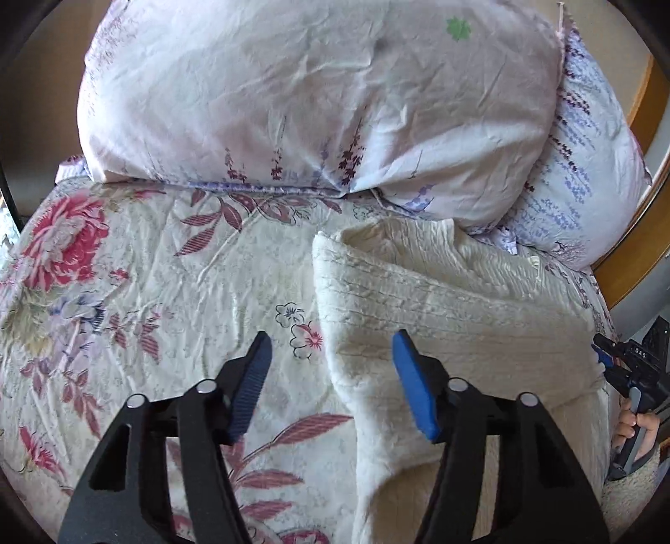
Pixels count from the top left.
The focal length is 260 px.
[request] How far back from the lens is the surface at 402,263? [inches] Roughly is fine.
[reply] 8
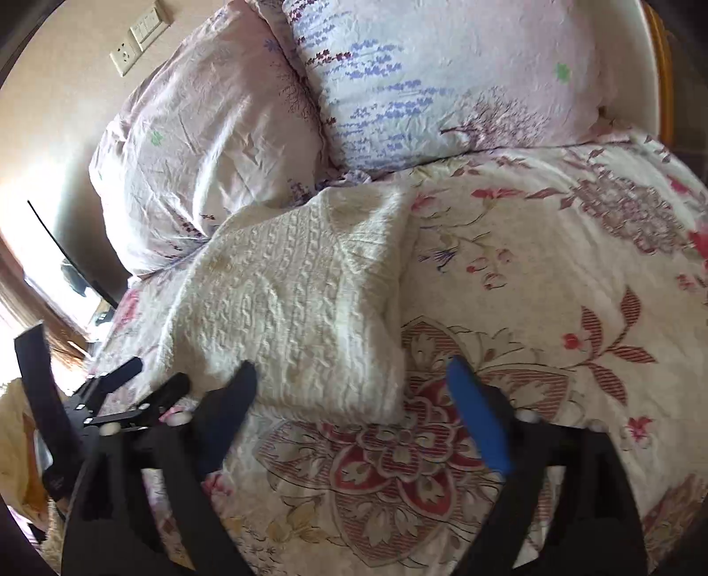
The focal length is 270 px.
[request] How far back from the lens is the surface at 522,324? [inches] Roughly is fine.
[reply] 6
